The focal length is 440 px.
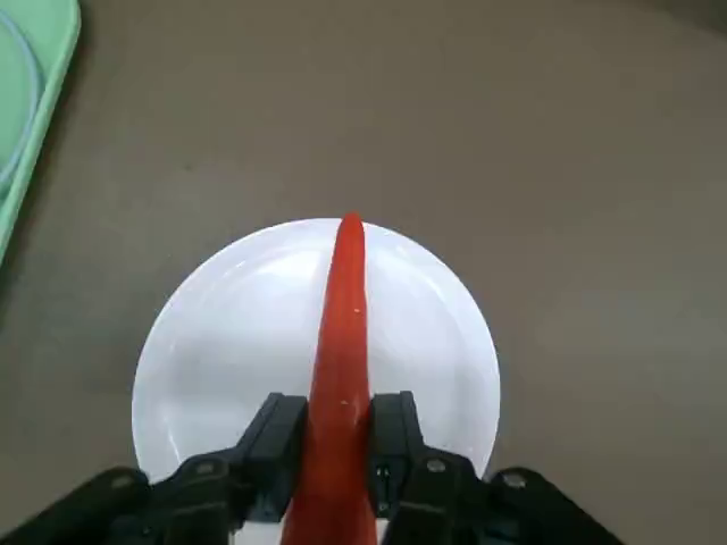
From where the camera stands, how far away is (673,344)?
27.8 cm

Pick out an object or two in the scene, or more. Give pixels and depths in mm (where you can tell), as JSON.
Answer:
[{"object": "slim red-orange toy carrot", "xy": [342, 342]}, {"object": "round pale pink plate", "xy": [215, 342], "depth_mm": 217}]

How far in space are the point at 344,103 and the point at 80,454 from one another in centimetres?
22.6

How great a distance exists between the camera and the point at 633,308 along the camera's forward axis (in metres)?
0.275

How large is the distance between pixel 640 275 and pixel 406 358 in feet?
0.535

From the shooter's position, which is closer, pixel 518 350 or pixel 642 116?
pixel 518 350

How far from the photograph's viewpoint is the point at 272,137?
238 millimetres

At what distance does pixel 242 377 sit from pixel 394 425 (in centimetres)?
12.3

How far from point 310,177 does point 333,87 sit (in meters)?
0.054

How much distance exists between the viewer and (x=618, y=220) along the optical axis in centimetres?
27.7

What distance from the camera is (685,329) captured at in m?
0.281

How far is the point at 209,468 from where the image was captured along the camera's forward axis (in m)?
0.100

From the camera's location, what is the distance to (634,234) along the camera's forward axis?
27.8cm

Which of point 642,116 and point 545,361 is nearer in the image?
point 545,361

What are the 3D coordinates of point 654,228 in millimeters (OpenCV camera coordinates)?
(186, -31, 282)

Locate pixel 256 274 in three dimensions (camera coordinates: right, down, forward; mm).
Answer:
(-56, -2, 221)

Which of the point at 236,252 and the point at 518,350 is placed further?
the point at 518,350

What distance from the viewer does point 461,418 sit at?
242 millimetres
